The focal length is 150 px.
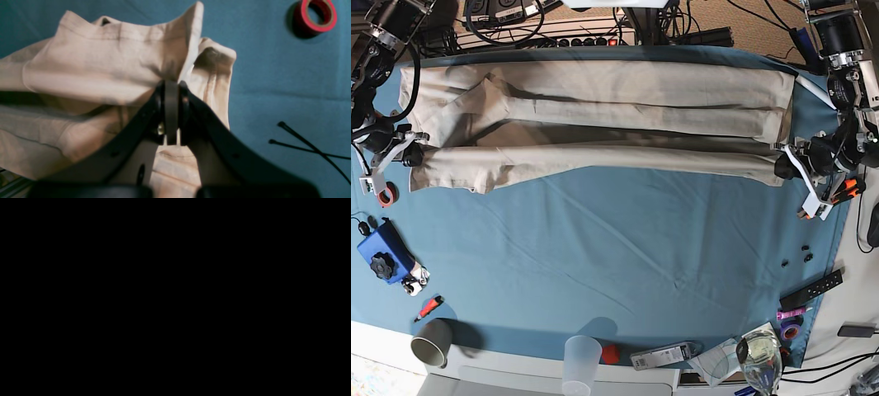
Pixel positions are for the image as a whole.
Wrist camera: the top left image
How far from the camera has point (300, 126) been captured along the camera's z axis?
0.618ft

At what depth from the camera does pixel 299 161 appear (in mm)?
192

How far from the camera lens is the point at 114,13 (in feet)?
0.647

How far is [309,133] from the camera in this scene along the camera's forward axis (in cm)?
18.8

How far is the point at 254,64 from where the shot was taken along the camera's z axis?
187mm

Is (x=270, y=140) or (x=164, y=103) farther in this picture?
(x=270, y=140)

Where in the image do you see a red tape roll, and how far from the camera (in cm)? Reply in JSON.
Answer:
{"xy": [315, 13], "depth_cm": 17.5}

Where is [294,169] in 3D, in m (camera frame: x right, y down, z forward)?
(0.154, 0.090, 0.193)

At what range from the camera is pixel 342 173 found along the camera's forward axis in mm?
189

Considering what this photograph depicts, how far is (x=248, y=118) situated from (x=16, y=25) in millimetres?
348

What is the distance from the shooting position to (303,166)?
19.2 cm

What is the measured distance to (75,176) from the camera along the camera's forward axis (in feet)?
0.156

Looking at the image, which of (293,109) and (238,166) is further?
(293,109)

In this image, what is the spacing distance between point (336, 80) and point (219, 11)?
0.167 metres

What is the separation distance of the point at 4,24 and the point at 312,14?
0.414m

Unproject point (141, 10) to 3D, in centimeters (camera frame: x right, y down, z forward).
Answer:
(-4.5, -11.5, 19.4)

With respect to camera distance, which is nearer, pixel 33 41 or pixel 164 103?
pixel 164 103

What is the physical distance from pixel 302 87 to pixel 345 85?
0.051 meters
